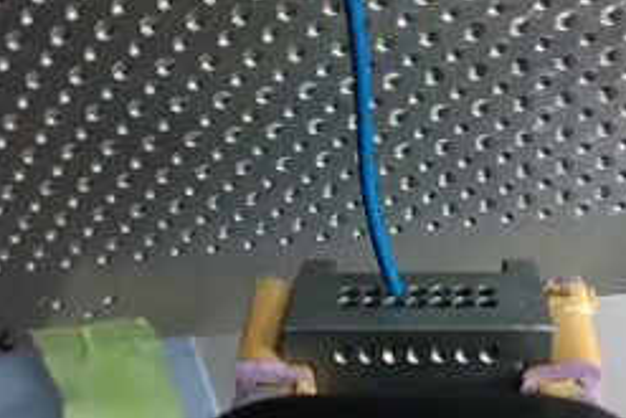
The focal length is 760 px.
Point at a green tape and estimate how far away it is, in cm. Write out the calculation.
Location: (105, 358)
Opposite edges: (65, 411), (170, 381)
Size in pixels = sqrt((170 - 65)**2 + (411 - 381)**2) = 109 px
True size ~ 7.1 cm
Depth = focal length * true size / size in pixels = 760 * 7.1 / 109 = 49.5 cm
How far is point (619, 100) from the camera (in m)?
0.36
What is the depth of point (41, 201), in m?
0.39
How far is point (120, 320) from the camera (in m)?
0.44
